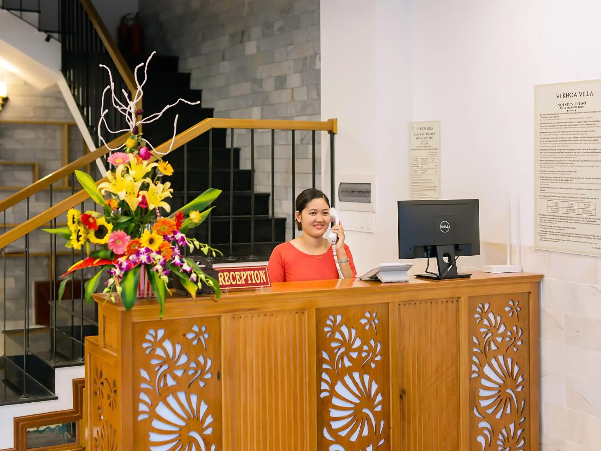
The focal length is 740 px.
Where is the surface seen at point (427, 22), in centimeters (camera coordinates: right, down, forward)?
(76, -122, 444)

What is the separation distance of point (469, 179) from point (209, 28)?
430 centimetres

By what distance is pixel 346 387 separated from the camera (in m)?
3.37

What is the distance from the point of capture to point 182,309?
9.78ft

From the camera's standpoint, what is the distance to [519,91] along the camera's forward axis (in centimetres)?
382

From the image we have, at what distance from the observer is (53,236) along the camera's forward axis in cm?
494

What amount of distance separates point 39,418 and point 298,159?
278 cm

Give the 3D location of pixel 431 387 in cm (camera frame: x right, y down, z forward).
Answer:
(63, 78, 356)

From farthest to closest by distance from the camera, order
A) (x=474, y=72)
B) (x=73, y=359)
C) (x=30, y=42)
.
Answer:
(x=30, y=42) → (x=73, y=359) → (x=474, y=72)

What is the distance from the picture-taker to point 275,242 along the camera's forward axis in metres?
6.04

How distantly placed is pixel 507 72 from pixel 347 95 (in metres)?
1.14

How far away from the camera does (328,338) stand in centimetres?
333

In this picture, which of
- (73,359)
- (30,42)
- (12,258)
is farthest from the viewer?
(12,258)

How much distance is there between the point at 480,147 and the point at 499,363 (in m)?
1.18

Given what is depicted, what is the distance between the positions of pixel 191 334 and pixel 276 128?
79.8 inches

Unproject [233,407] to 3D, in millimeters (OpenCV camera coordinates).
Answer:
(-285, 767, 3114)

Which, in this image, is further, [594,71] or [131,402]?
[594,71]

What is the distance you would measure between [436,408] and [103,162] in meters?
4.36

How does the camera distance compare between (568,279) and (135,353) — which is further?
(568,279)

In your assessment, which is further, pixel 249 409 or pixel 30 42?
pixel 30 42

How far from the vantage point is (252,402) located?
3.16 m

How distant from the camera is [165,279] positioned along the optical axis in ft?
9.25

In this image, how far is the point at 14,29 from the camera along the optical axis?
6.99m
